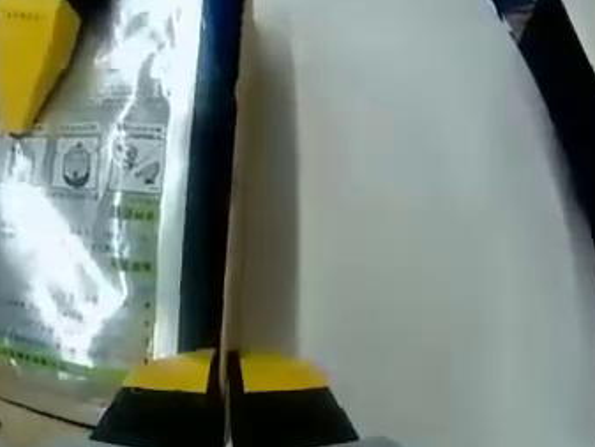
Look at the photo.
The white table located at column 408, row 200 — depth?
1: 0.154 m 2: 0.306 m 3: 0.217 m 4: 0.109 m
3
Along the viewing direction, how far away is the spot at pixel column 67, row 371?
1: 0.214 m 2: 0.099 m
2
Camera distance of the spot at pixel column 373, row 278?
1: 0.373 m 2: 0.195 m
2
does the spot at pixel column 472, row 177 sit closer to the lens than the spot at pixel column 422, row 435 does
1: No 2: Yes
1
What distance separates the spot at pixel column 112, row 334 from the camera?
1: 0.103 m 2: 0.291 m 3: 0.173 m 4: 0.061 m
1
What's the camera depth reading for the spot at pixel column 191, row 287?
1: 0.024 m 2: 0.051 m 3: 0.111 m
3
